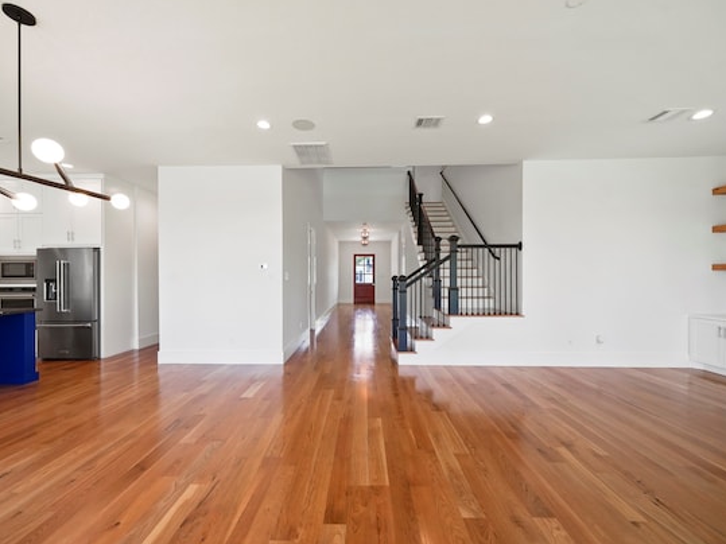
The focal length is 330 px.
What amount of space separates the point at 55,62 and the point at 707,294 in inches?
295

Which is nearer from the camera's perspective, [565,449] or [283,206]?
[565,449]

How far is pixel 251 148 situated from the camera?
4031 millimetres

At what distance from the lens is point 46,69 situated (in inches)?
92.6

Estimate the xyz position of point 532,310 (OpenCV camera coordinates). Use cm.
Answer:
(240, 54, 469)

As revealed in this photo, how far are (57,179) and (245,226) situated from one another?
3.22 meters

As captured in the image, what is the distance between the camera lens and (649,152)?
4364 millimetres

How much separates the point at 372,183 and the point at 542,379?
651 centimetres

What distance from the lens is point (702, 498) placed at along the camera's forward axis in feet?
6.28

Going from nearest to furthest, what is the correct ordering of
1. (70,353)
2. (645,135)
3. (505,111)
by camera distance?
1. (505,111)
2. (645,135)
3. (70,353)

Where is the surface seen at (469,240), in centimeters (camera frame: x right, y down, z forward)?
(226, -68, 703)

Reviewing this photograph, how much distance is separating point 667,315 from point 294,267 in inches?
215

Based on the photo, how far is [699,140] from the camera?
156 inches

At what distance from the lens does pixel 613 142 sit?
13.1 feet

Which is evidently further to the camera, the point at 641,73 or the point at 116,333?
the point at 116,333

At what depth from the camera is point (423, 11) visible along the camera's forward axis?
1.91 m

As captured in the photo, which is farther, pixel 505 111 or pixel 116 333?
pixel 116 333

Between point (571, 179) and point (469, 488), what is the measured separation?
4387mm

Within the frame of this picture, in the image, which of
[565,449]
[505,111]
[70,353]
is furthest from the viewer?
[70,353]

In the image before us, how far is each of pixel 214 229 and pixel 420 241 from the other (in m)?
4.33

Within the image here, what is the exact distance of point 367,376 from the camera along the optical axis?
4164 millimetres

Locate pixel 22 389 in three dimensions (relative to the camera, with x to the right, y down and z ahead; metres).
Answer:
(-3.91, 1.35, 3.64)

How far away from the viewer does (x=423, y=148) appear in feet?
13.5
